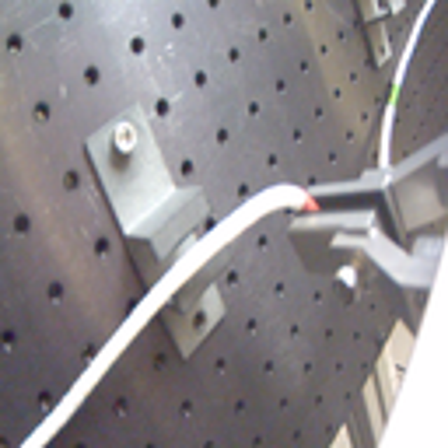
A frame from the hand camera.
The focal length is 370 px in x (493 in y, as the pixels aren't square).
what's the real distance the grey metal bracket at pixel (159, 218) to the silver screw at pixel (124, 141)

3.0 cm.

